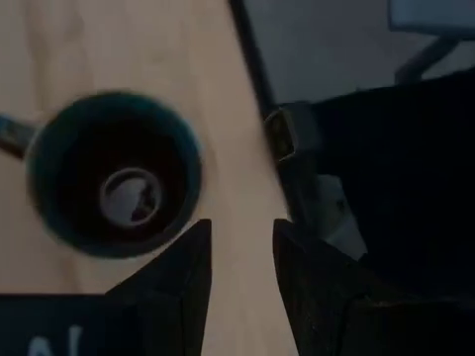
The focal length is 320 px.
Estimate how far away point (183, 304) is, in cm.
6.1
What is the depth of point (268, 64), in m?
0.342
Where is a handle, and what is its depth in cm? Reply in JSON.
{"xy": [10, 133], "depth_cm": 18.8}
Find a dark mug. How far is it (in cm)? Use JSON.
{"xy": [111, 156], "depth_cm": 24.2}
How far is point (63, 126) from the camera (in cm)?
17.8
